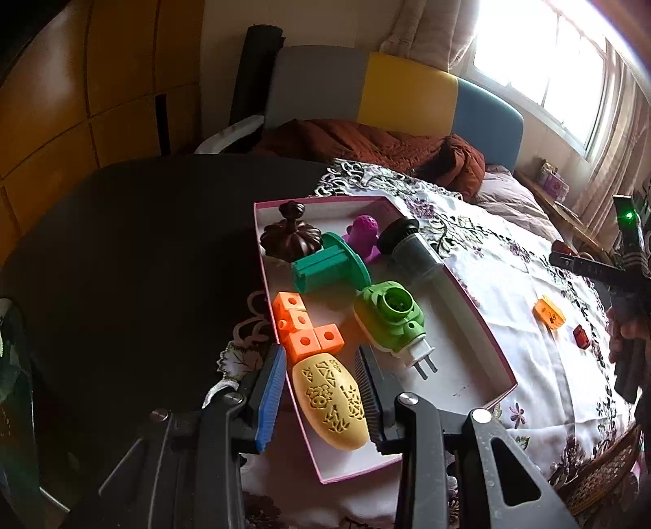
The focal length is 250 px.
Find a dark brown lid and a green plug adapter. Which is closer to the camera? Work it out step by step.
Dark brown lid: pixel (291, 238), depth ≈ 23.7 cm
Green plug adapter: pixel (391, 322), depth ≈ 18.7 cm
Depths: 18.7 < 23.7
Closer: green plug adapter
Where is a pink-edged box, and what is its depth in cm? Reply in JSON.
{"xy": [484, 326], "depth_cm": 19.9}
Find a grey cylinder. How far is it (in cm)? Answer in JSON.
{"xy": [411, 250], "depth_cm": 24.5}
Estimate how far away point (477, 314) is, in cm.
20.8
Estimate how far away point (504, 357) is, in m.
0.17
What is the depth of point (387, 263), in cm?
28.1
